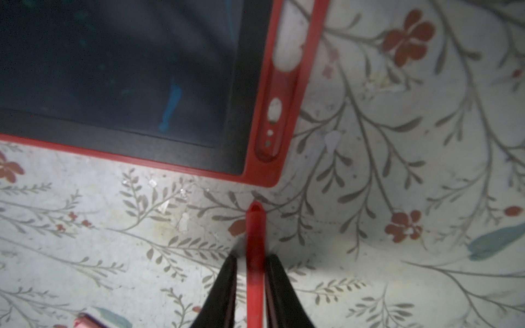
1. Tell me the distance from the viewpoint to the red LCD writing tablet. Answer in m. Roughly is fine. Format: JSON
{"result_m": 0.06}
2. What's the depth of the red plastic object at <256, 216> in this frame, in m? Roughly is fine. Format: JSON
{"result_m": 0.08}
